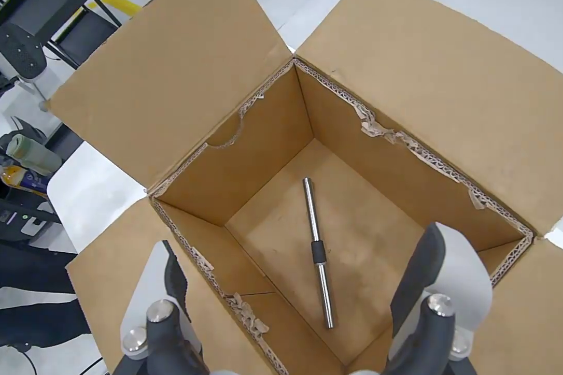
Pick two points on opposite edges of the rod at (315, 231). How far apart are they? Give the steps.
Real span ≈ 22.8 cm
Edges: (308, 177), (329, 328)
Span in pixels = sqrt((329 - 308)^2 + (328 - 177)^2) = 152 px
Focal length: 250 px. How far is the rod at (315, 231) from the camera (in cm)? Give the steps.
Distance = focal length * real span / span in pixels = 250 * 22.8 / 152 = 37.5 cm
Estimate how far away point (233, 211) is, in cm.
41.6
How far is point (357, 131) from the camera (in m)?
0.294
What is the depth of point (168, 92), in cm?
25.7
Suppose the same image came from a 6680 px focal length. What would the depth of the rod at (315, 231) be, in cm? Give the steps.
Distance = focal length * real span / span in pixels = 6680 * 22.8 / 152 = 1002.0 cm
